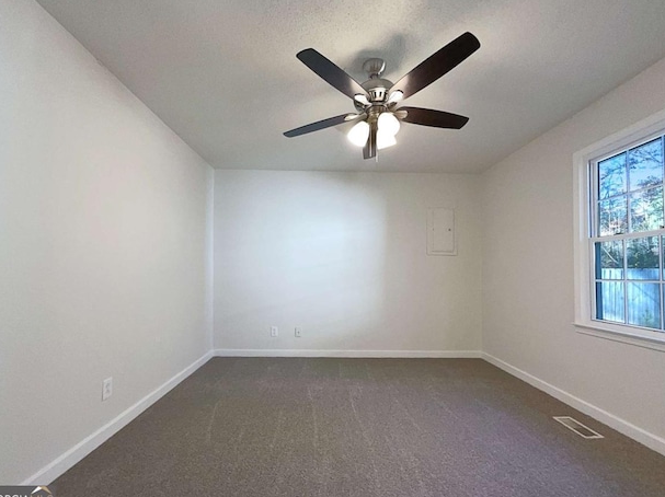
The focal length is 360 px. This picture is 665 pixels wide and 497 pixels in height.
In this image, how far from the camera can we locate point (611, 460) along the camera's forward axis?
2.12 metres

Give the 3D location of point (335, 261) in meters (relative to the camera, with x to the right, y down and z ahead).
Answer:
(0.04, 0.16, 4.69)

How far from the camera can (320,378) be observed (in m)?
3.70

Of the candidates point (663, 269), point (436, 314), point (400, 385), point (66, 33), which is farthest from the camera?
point (436, 314)

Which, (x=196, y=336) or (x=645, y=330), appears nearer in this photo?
(x=645, y=330)

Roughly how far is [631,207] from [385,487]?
2.52m

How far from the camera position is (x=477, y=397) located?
10.4 ft

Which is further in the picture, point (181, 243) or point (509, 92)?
point (181, 243)

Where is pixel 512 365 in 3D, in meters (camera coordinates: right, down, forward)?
(1.94, 1.26, 3.93)

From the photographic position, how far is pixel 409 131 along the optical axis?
3348 mm

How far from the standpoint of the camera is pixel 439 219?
15.6ft

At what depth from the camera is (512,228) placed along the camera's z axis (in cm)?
399

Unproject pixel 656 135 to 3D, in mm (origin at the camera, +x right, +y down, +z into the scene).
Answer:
(2109, -737, 2386)

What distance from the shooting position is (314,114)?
2.92m

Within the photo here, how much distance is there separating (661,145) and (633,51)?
26.2 inches

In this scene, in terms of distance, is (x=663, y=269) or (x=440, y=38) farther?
(x=663, y=269)

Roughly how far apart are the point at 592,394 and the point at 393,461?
68.3 inches

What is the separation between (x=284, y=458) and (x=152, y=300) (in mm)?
1681

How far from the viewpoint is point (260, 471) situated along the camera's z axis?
1971mm

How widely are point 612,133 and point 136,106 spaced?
11.3ft

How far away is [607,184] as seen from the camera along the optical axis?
2.83 metres

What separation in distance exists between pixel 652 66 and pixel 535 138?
4.07 ft

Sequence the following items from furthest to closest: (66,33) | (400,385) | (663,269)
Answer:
1. (400,385)
2. (663,269)
3. (66,33)
